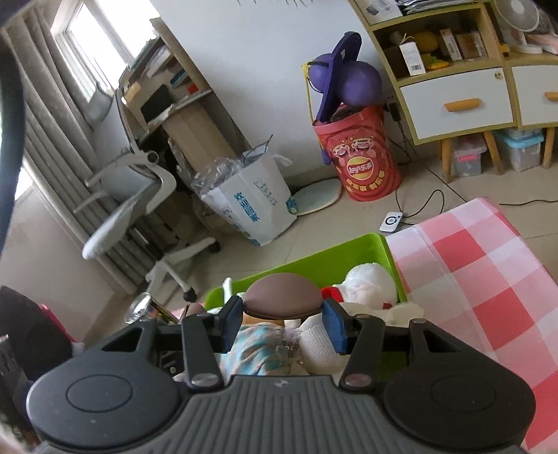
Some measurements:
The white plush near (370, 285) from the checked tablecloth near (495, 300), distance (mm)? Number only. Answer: 151
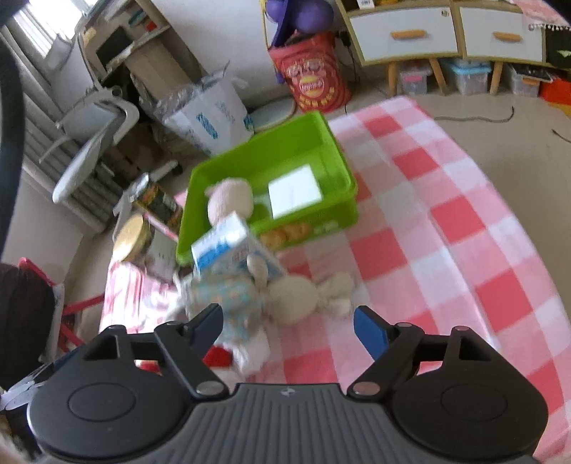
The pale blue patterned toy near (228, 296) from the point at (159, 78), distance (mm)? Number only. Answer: 1313
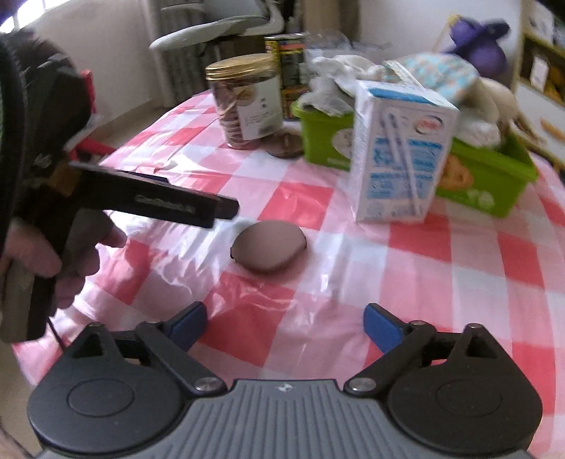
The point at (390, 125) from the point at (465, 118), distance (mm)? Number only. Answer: 89
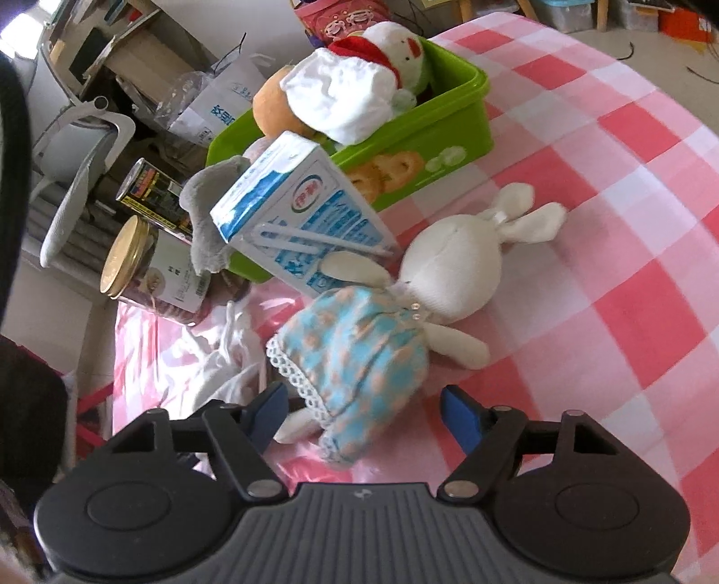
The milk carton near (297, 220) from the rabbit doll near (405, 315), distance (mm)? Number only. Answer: 70
